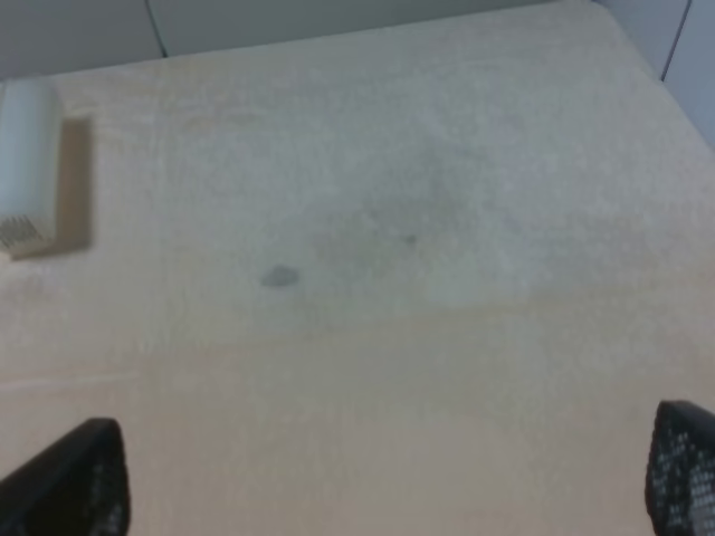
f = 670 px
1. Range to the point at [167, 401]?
16.1 inches
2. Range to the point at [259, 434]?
15.4 inches
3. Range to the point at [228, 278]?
18.4 inches
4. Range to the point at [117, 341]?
17.2 inches
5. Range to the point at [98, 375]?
16.6 inches
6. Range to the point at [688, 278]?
17.5 inches
